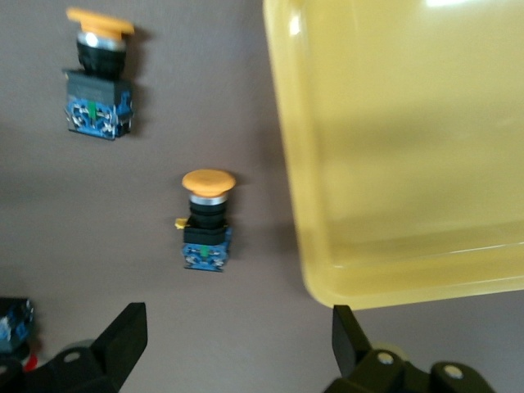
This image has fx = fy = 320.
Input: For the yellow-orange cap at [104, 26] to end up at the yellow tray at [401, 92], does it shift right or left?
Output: right
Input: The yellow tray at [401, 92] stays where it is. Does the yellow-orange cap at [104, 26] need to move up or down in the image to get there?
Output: down
